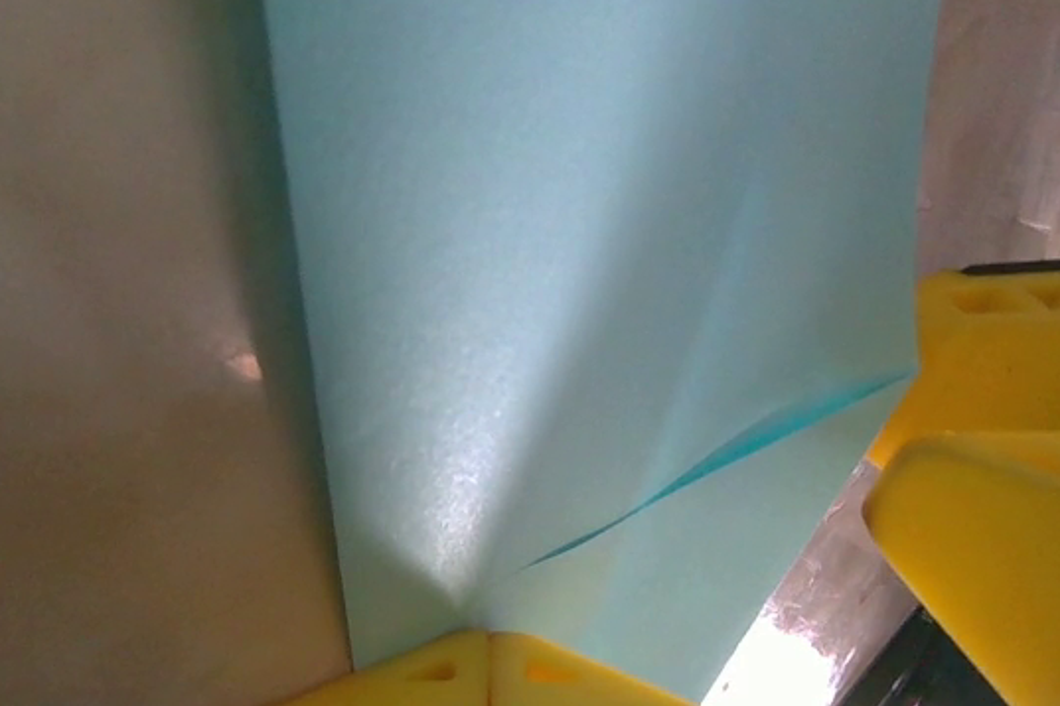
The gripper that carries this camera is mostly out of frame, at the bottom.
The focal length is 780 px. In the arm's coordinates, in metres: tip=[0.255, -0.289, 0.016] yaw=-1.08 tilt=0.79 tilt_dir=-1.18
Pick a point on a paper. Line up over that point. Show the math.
Paper: pixel (492, 363)
Spot straight below the gripper: (485, 669)
Offset right in the image ~ 0.000 m
Offset up in the image ~ 0.042 m
Image right, in the arm's axes = (cos(yaw), sin(yaw)) = (cos(-1.08), sin(-1.08)) = (0.471, -0.882)
Image up, in the arm's axes = (-sin(yaw), cos(yaw)) = (0.882, 0.471)
Move = offset right * image right + offset up * image up = 0.000 * (0.471, -0.882) + 0.042 * (0.882, 0.471) = (0.037, 0.020) m
Target = tip + move = (0.255, -0.289) + (0.037, 0.020) = (0.292, -0.269) m
Distance to move = sqrt(0.037**2 + 0.020**2) = 0.042 m
Lined up already (within 0.02 m)? 0.042 >= 0.02, so no
